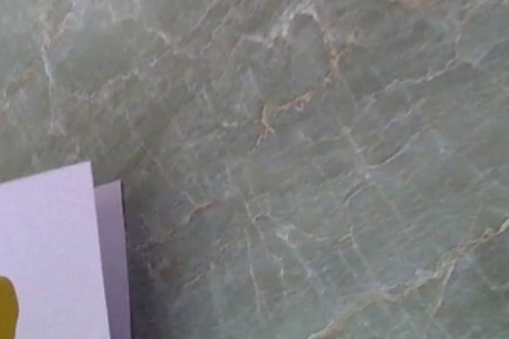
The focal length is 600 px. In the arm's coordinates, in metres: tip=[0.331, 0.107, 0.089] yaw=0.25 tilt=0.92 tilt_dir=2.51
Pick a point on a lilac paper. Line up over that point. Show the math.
Lilac paper: at (28, 230)
Going straight down, the gripper lands at: (482, 267)
Gap right in the image ≈ -0.149 m
Gap up in the image ≈ 0.006 m
Image right, in the arm's axes = (cos(yaw), sin(yaw)) = (cos(0.25), sin(0.25)) = (0.969, 0.247)
Image up, in the arm's axes = (-sin(yaw), cos(yaw)) = (-0.247, 0.969)
Move = gap right × image right + gap up × image up = -0.149 × (0.969, 0.247) + 0.006 × (-0.247, 0.969) = (-0.146, -0.031) m
New position = tip + move = (0.331, 0.107) + (-0.146, -0.031) = (0.185, 0.076) m
Length of the move = √((-0.146)² + (-0.031)²) = 0.149 m
Lined up before the move (within 0.02 m)? 0.149 ≥ 0.02, so no
